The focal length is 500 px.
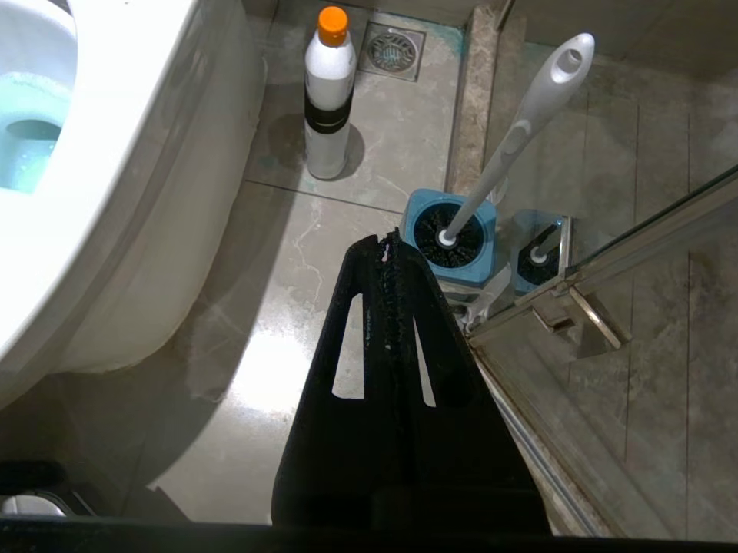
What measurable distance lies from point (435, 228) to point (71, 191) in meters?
0.38

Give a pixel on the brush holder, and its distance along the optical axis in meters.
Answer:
(451, 239), 0.557 meters

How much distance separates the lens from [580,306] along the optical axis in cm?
38.5

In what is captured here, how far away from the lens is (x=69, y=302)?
0.967 feet

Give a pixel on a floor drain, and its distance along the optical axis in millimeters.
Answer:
[391, 51], 820 millimeters

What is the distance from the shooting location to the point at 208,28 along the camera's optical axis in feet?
1.18

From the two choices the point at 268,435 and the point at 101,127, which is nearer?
the point at 101,127

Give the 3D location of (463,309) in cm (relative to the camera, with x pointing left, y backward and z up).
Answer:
(-11.9, -63.9, -4.4)

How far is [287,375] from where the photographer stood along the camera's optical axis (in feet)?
2.17

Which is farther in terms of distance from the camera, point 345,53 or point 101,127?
point 345,53

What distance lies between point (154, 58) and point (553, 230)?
0.32 meters

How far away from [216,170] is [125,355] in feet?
0.86

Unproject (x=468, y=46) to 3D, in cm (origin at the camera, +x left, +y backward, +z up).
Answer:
(-15.7, -80.3, 36.6)

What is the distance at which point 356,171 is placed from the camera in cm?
75.5

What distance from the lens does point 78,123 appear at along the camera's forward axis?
298 mm

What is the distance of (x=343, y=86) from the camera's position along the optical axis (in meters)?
0.56

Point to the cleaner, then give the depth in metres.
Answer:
[328, 92], 0.557 metres

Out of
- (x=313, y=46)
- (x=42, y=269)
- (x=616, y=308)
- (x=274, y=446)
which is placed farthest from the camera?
(x=274, y=446)

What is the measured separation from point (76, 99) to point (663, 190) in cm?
35.6

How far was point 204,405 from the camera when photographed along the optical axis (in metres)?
0.64
